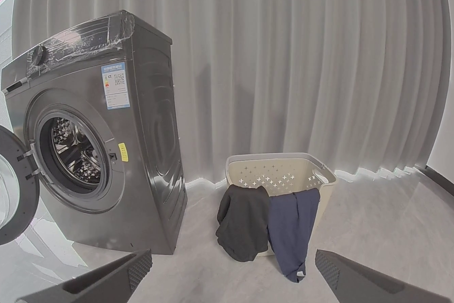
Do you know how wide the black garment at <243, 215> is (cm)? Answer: 15.0 centimeters
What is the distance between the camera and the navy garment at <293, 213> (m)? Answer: 0.512 meters
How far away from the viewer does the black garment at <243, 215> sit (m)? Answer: 0.496 meters
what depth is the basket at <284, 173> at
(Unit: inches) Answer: 30.3 inches
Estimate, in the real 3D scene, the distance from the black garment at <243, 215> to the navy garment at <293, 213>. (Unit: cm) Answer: 15.6 centimeters
